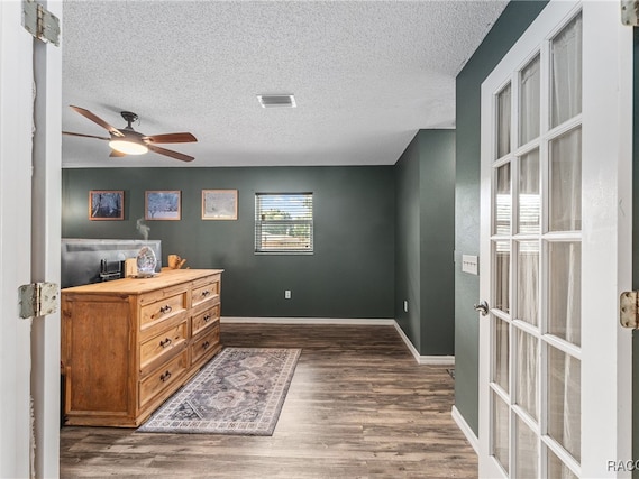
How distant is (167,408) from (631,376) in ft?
8.69

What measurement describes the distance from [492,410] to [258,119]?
286 cm

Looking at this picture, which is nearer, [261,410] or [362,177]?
[261,410]

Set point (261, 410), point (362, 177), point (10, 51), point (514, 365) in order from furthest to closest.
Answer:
point (362, 177) → point (261, 410) → point (514, 365) → point (10, 51)

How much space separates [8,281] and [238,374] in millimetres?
2552

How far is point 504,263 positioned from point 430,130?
2298 mm

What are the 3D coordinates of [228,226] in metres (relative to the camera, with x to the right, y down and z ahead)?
(-1.40, -0.21, 5.11)

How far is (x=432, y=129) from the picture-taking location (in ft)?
11.0

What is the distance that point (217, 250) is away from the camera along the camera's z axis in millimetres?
5114

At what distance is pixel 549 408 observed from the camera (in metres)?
1.12

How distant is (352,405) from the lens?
2.45 meters

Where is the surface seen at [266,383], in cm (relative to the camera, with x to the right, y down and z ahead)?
(-45, 124, 284)

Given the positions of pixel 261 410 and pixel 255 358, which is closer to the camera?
pixel 261 410

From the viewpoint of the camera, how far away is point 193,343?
3066mm

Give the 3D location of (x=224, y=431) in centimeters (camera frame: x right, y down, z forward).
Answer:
(-61, 124, 214)

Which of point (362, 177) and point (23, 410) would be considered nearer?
point (23, 410)

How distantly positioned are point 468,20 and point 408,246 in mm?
2678

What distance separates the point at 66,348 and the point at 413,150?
3544 millimetres

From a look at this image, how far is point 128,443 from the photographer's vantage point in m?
2.06

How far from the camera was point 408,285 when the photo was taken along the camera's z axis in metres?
4.08

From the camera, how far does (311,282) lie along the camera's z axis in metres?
5.01

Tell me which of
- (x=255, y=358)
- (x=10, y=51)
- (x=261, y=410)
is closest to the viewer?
(x=10, y=51)

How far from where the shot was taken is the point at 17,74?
79cm
